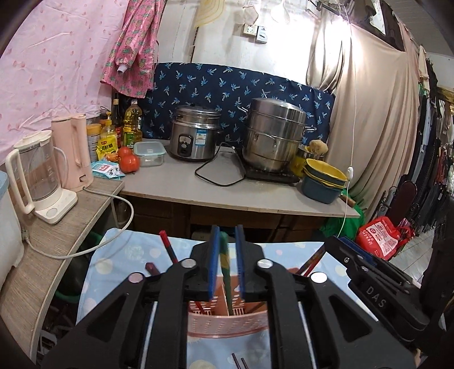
how wide would u say the rice cooker is
[cm] Round it. Number only.
=> 22
How far off is the blue patterned cloth from whoever took this picture (cm)? Round it. Number only.
=> 35
The pink perforated utensil holder or the steel steamer pot, farther from camera?
=> steel steamer pot
